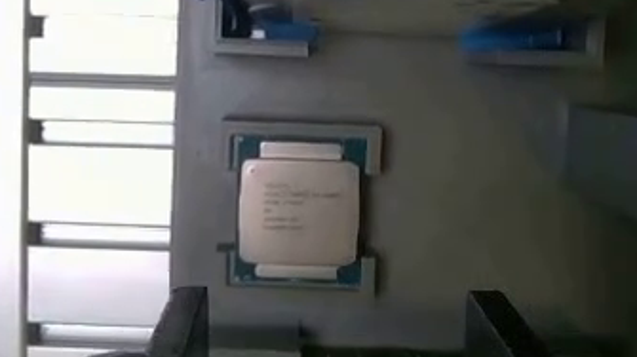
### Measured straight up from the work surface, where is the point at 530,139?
0.0 cm

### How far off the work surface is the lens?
27.8 cm

